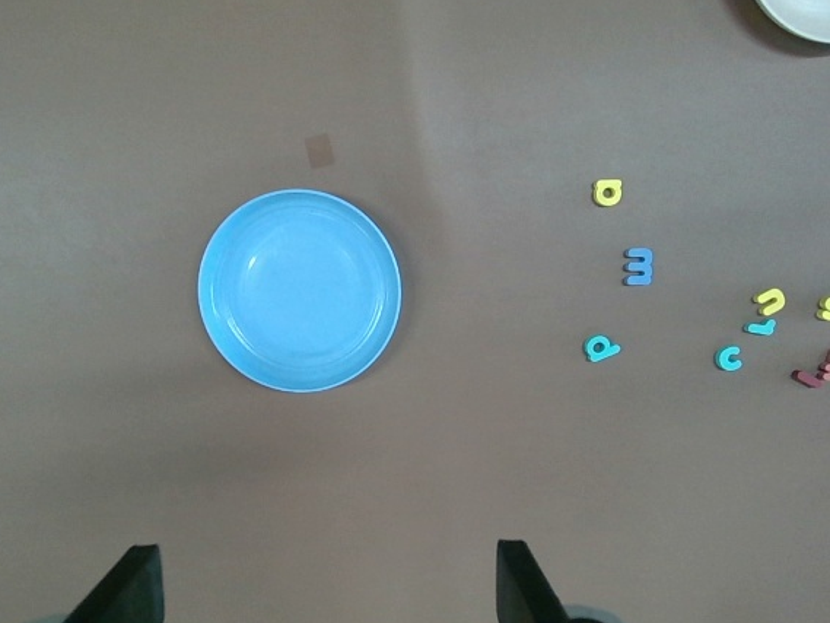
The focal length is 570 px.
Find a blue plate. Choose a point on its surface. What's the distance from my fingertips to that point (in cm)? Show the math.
Where the fingertips would meet: at (332, 552), depth ≈ 16.4 cm
Blue plate: at (299, 285), depth ≈ 56.8 cm
Ahead = object depth − fingertip depth = 56.8 − 16.4 = 40.4 cm
Right of the fingertips ≈ -5.8 cm
Down from the fingertips ≈ -11.6 cm
Distance = √(ahead² + right² + down²) = √(40.4² + (-5.8)² + (-11.6)²) = 42.4 cm
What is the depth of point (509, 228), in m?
0.559
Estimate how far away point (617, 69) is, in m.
0.533
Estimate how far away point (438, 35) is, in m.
0.531
